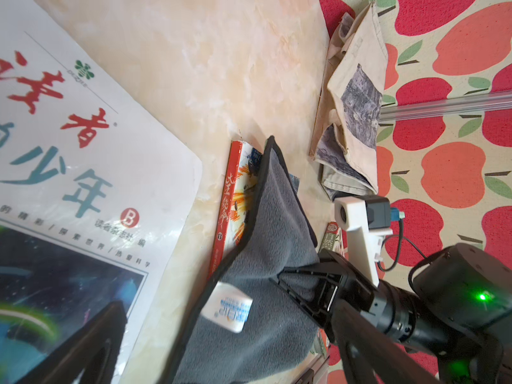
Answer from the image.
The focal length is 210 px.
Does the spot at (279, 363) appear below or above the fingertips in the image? below
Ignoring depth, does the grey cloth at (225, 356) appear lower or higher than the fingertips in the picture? lower
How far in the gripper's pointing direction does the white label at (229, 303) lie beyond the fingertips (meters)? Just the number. 0.073
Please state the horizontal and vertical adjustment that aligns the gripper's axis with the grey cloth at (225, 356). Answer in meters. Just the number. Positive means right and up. [-0.004, -0.139]
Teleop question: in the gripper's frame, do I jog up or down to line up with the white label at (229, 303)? down
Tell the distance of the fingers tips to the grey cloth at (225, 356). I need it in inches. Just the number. 5.9
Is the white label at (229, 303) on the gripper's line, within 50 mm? no
